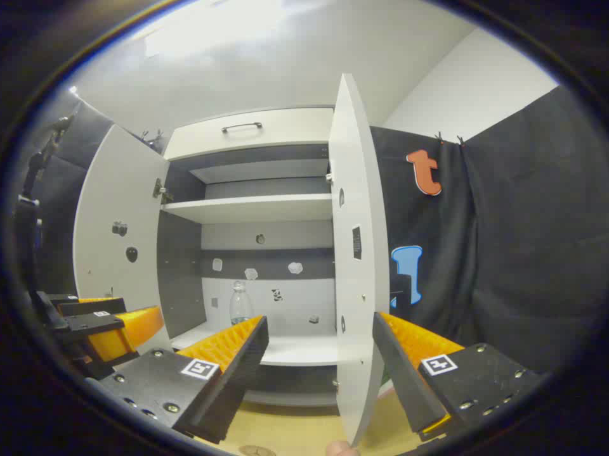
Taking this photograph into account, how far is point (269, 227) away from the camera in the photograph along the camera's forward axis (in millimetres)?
815

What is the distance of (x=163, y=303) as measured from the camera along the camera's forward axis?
0.524 meters

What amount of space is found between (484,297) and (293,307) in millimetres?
897

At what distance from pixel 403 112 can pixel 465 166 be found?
1.377m

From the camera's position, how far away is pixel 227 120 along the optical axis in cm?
59.9

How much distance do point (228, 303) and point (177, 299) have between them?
0.221 m

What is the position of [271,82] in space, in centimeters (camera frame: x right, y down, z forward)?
(-32.1, -148.7, 136.7)

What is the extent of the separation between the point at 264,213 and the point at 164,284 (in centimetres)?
45.6

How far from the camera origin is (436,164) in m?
0.884

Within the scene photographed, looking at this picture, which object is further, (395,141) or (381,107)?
(381,107)

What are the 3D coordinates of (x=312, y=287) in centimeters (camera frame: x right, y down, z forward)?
(2.9, 26.6, 76.6)

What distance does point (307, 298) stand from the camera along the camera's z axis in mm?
756

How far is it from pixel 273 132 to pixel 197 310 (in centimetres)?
80.9

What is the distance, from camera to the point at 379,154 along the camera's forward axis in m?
0.925

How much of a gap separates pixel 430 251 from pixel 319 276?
0.527 m

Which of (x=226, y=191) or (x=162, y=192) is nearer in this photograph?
(x=162, y=192)

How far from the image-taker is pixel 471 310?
682 millimetres

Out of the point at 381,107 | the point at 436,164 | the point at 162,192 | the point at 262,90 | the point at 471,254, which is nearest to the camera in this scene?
the point at 162,192

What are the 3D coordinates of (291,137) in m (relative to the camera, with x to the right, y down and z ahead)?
(-0.041, -0.299, 0.541)

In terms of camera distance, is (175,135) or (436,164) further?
(436,164)

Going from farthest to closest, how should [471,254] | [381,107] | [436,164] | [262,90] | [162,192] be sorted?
[381,107] > [262,90] > [436,164] > [471,254] > [162,192]

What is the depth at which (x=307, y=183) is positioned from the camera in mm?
825

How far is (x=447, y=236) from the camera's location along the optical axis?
798mm
